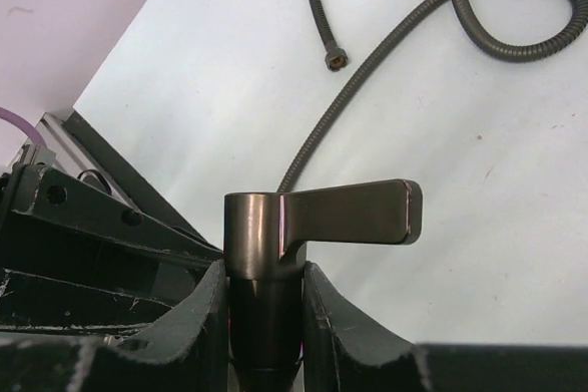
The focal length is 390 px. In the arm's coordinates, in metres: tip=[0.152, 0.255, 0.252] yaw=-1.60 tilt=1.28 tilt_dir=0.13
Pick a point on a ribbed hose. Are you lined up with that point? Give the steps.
Ribbed hose: at (504, 51)
Where the gripper would land if lowered vertically: (268, 271)
Error right in the image ≈ 0.128 m
Error up in the image ≈ 0.238 m
Image right, in the arm's axes = (cos(yaw), sin(yaw)) = (cos(-1.60), sin(-1.60)) = (-0.029, -1.000)
Image up, in the arm's axes = (-sin(yaw), cos(yaw)) = (1.000, -0.029)
Move = error right × image right + error up × image up = 0.128 × (-0.029, -1.000) + 0.238 × (1.000, -0.029) = (0.234, -0.135) m
Goal = tip + move = (0.152, 0.255) + (0.234, -0.135) = (0.386, 0.120) m
Length of the move = √(0.234² + (-0.135)²) = 0.270 m
Lined up (within 0.02 m)? 0.270 ≥ 0.02, so no
